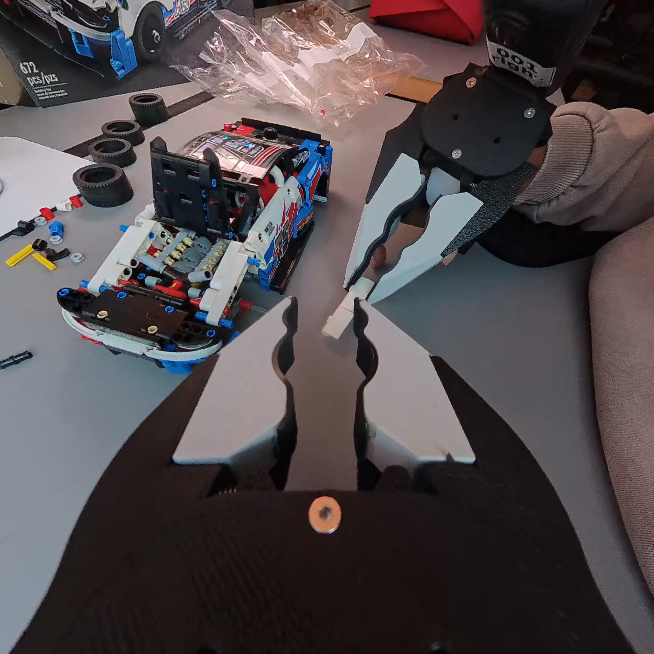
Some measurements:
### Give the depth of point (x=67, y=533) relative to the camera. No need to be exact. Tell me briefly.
It's about 13cm away.

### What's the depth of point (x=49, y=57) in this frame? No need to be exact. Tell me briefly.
The camera is 35cm from point (x=49, y=57).

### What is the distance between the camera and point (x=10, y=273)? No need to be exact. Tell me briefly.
Estimated at 21cm.

